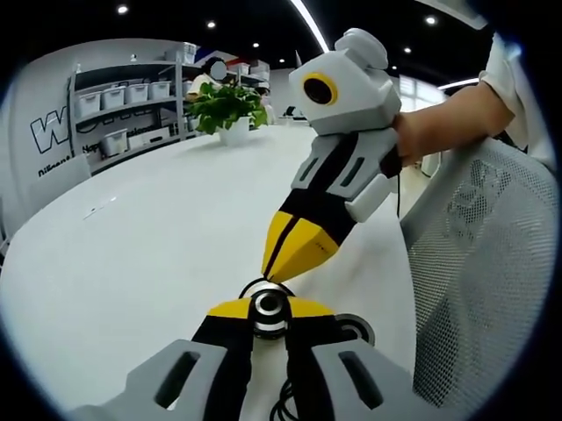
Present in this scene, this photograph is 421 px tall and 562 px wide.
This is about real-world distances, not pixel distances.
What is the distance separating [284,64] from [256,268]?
20.546 ft

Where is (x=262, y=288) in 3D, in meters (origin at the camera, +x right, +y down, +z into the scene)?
(-0.012, 0.057, 0.134)

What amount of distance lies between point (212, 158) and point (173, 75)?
259.6cm

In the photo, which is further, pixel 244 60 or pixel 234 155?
pixel 244 60

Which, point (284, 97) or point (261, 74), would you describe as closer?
point (261, 74)

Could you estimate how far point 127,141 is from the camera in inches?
62.93

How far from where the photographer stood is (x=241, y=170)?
0.449m

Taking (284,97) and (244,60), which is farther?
(284,97)

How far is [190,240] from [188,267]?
0.157 ft

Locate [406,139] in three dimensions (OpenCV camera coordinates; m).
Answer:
(0.110, -0.064, 0.124)

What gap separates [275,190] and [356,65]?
0.267 meters

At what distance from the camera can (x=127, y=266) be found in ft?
0.538

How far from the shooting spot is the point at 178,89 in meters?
1.802

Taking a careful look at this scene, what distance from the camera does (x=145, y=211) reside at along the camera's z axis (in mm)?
276

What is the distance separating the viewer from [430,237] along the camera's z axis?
18.4cm

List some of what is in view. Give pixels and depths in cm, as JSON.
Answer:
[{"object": "small silver metal wheel", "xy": [270, 311], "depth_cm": 11.5}]

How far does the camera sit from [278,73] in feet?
14.899

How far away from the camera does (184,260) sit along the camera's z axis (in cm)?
18.4
